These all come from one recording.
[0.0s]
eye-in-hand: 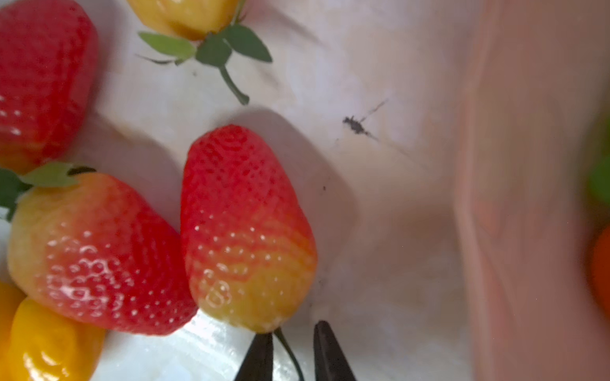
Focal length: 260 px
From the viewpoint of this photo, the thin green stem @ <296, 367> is 10 centimetres away.
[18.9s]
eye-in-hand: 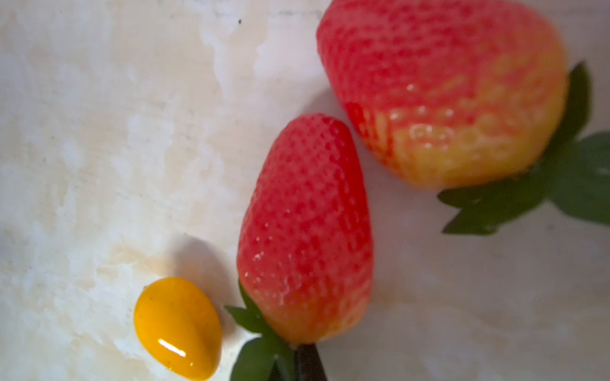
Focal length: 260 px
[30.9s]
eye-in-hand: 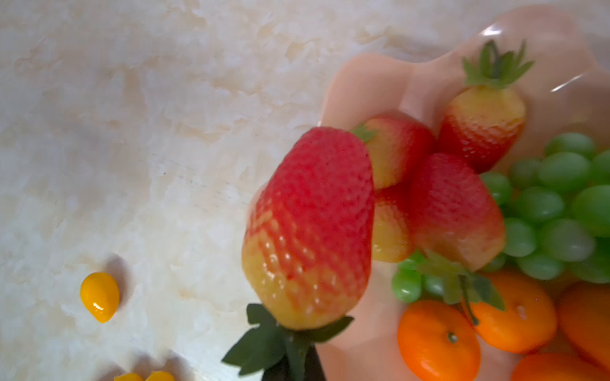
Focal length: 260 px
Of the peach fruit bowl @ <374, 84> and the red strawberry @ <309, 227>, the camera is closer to the red strawberry.
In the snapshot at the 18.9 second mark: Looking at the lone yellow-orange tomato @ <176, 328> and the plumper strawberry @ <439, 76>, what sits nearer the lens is the plumper strawberry.
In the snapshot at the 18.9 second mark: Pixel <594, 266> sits 7 centimetres from the camera.
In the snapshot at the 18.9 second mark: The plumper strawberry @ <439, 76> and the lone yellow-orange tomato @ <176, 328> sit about 11 centimetres from each other.
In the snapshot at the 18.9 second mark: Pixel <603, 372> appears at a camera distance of 7 centimetres.
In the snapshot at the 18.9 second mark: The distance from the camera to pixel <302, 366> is 7 centimetres.
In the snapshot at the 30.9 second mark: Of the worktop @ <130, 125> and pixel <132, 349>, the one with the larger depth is the worktop @ <130, 125>.
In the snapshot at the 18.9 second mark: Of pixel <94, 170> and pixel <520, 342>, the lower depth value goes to pixel <520, 342>.
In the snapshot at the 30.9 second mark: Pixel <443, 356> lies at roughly 14 centimetres from the camera.
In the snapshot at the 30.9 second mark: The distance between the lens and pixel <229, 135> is 24 centimetres.
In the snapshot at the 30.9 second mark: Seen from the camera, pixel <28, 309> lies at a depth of 24 centimetres.
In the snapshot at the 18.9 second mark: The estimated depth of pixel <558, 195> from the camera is 7 centimetres.
